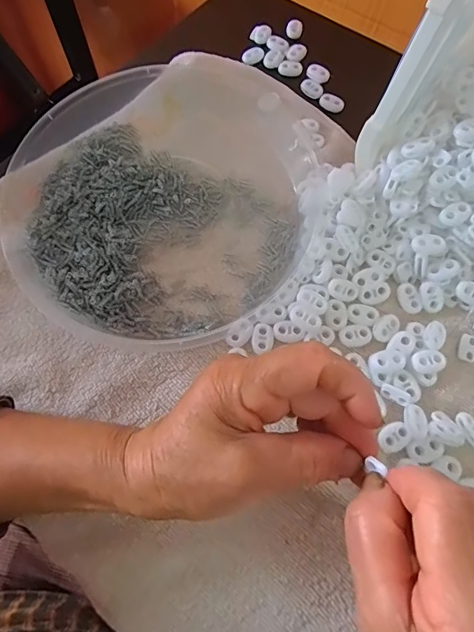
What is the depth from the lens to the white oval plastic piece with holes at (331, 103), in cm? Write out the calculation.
Edge pixels: (320, 97), (343, 109)
True size across the view ≈ 2.3 cm
Size in the image = √((343 − 320)² + (109 − 97)²) = 26 px
Focal length ≈ 430 px
Distance = focal length × true size / size in the image = 430 × 2.3 / 26 = 38.0 cm
